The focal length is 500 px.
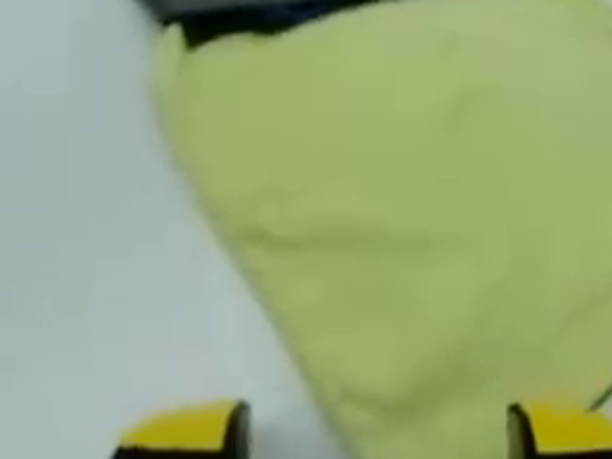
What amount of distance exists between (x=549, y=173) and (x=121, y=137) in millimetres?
189

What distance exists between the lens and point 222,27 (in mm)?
255

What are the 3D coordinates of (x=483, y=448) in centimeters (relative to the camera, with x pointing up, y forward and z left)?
(-6.5, 13.0, -5.0)

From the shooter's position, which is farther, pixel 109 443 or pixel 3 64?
pixel 3 64

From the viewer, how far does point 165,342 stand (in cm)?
15.1

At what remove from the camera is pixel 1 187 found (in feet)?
0.62

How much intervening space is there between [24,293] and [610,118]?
0.29 metres

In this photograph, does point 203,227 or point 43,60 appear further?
point 43,60

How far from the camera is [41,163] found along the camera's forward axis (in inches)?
7.75

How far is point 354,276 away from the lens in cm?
16.7

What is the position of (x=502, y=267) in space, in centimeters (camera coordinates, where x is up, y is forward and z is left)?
(-1.4, 16.9, -7.0)

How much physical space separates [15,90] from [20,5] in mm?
109

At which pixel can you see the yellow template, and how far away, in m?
(464,196), 0.190 m

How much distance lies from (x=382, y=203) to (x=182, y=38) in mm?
145

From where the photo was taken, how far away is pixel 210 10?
0.821 feet

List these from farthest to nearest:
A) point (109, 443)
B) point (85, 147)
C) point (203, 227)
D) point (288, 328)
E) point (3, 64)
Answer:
point (3, 64) → point (85, 147) → point (203, 227) → point (288, 328) → point (109, 443)

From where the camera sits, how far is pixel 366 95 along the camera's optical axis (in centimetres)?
22.7

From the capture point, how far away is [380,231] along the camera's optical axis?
0.18 meters
